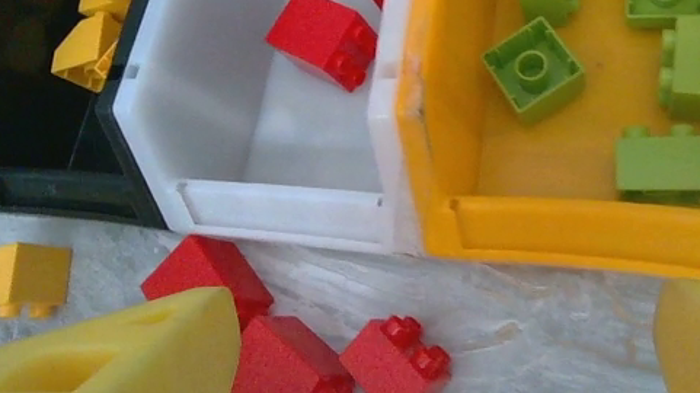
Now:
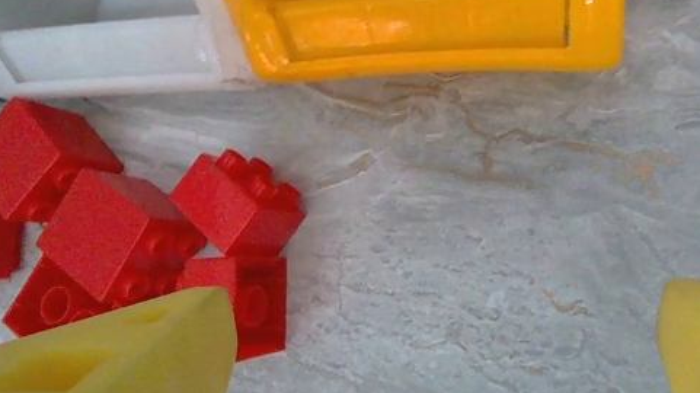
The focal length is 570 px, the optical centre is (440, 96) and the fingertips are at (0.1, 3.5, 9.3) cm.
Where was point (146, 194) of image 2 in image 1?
[312, 348]
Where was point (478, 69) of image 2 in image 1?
[638, 273]
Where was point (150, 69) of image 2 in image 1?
[325, 232]
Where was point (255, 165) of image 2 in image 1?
[410, 326]
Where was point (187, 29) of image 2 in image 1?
[366, 207]
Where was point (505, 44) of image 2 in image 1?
[670, 260]
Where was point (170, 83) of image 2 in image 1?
[341, 245]
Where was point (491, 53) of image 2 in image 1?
[654, 265]
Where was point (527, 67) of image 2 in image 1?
[685, 278]
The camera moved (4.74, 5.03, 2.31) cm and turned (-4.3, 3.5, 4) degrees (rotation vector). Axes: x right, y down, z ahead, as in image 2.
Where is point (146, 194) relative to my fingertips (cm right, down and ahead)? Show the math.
Same point in image 1: (312, 348)
Lens distortion: small
Without the rotation = (312, 348) rotated by (4.3, -3.5, -4) degrees = (296, 311)
Parallax in x = 296 − 146 = 150 px
Pixels from centre = 296 − 440 = -144 px
Depth = (focal length × move right − pixels from centre × move ahead) ÷ parallax = (570 × 4.74 − (-144) × 2.31) ÷ 150 = (2701.8 − (-332.64)) ÷ 150 = 3034.44 ÷ 150 = 20.2 cm
Right of the camera = (x − centre x) × depth ÷ focal length = (146 − 440) × 20.2 ÷ 570 = -10.4 cm
Down from the camera = (y − centre y) × depth ÷ focal length = (194 − 96) × 20.2 ÷ 570 = 3.5 cm
From the fingertips = (right, down, depth) − fingertips = (-10.4, 3.5, 20.2) − (0.1, 3.5, 9.3) = (-10.5, 0.0, 10.9) cm
Between the fingers? no
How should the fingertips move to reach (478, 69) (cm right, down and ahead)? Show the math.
Same point in image 1: (638, 273)
Lens distortion: small
Without the rotation = (638, 273) rotated by (4.3, -3.5, -4) degrees = (606, 212)
Parallax in y = 212 − 69 = 143 px
Pixels from centre = 212 − 96 = 116 px
Depth = (focal length × move down − pixels from centre × move ahead) ÷ parallax = (570 × 5.03 − 116 × 2.31) ÷ 143 = (2867.1 − 267.96) ÷ 143 = 2599.14 ÷ 143 = 18.2 cm
Right of the camera = (x − centre x) × depth ÷ focal length = (478 − 440) × 18.2 ÷ 570 = 1.2 cm
Down from the camera = (y − centre y) × depth ÷ focal length = (69 − 96) × 18.2 ÷ 570 = -0.9 cm
From the fingertips = (right, down, depth) − fingertips = (1.2, -0.9, 18.2) − (0.1, 3.5, 9.3) = (1.1, -4.4, 8.9) cm
Between the fingers? no
